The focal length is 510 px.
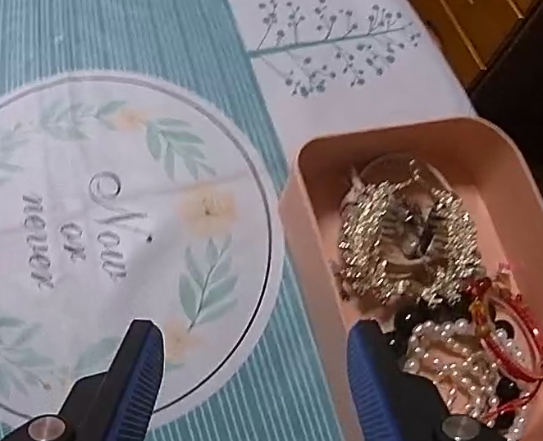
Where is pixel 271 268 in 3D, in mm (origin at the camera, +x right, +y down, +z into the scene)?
(0, 24, 251)

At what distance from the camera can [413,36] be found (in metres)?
0.33

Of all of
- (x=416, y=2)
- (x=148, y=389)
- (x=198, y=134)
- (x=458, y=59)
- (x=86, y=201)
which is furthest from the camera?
(x=416, y=2)

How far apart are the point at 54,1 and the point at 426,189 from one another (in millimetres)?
266

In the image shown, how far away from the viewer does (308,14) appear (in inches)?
12.72

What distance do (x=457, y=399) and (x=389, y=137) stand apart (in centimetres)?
13.9

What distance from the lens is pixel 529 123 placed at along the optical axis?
111.5 cm

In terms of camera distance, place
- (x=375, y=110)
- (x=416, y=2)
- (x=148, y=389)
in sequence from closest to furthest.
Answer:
(x=148, y=389) < (x=375, y=110) < (x=416, y=2)

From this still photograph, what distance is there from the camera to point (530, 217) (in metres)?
0.25

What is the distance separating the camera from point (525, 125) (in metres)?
1.13

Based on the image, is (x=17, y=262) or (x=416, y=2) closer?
(x=17, y=262)

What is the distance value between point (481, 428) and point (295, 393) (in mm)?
162

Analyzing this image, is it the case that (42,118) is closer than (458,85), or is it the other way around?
(42,118)

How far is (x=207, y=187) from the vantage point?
0.26 metres

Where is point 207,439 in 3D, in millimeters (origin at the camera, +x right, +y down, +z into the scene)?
(-29, 100, 214)

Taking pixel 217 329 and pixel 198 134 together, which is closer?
pixel 217 329

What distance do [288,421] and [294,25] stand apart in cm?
24.2

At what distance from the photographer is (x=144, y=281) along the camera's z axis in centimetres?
23.8

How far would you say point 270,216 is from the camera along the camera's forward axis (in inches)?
10.30

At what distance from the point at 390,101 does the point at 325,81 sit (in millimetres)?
43

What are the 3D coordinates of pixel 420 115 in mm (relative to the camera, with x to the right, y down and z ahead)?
(94, -65, 305)

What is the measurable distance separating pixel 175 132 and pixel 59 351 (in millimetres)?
132

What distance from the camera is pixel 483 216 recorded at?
28.1 centimetres
